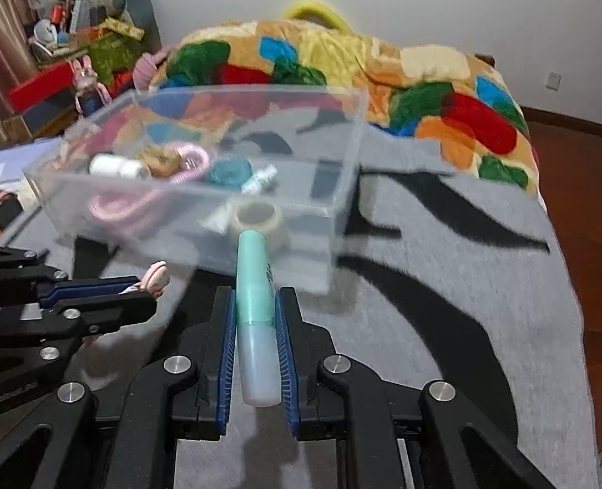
What distance separates the point at (309, 215) from the point at (356, 194)? Use mm.
Answer:
120 mm
Any grey bedspread in view? (Y/N)
Answer:
Y
Estimate the real-world distance between the point at (88, 297) and the point at (8, 265). Use mm.
Answer:
53 mm
Where in the image do you see a multicoloured quilt, and how far from the camera (in mm)? It may not be in the frame, in which case answer n/a.
Answer:
(424, 91), 631 mm
Give the pixel coordinates of a mint green marker. It may not be in the frame, in which case answer n/a.
Answer:
(255, 285)
